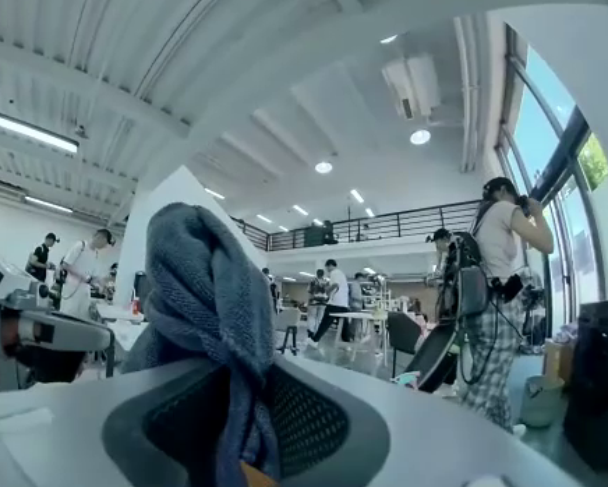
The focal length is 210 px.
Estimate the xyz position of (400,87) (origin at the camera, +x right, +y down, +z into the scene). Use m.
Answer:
(2.168, -3.232, 3.877)

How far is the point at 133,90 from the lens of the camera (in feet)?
4.429

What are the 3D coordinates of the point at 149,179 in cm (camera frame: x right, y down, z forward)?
(-229.9, -103.7, 260.6)

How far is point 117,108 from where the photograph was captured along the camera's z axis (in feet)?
4.312

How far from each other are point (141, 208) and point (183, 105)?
1.963 m

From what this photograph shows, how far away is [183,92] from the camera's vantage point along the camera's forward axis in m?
1.550

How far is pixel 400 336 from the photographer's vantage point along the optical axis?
6.849 ft

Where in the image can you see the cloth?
(205,309)

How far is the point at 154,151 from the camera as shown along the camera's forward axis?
7.490 ft

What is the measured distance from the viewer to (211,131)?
1839 millimetres

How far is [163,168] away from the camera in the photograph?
7.677ft

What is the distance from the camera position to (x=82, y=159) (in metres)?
2.085

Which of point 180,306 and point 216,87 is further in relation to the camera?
point 216,87

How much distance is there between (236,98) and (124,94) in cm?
114.1

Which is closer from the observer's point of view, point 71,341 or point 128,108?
point 71,341

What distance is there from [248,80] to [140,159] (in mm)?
2170

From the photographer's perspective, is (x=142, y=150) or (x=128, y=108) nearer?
(x=128, y=108)

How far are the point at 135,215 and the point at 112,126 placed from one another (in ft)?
4.748
